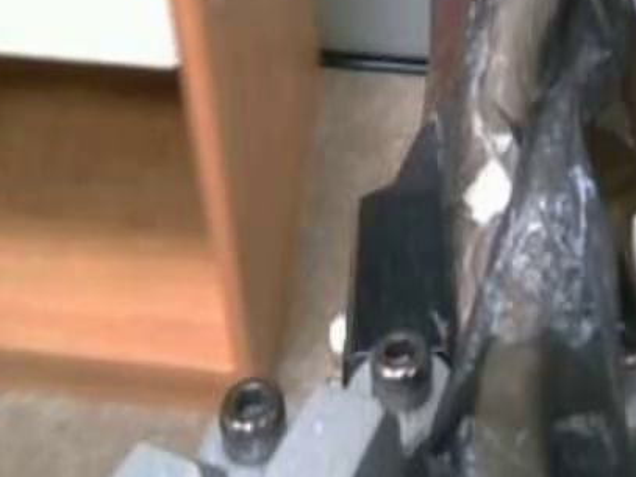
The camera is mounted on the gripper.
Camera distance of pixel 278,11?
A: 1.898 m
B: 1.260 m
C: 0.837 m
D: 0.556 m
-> D
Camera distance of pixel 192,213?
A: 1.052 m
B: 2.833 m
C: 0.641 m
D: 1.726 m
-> C
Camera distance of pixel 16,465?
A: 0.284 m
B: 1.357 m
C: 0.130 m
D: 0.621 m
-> D
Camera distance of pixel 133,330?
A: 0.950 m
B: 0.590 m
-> B
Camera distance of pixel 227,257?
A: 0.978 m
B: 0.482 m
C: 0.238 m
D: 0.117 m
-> B
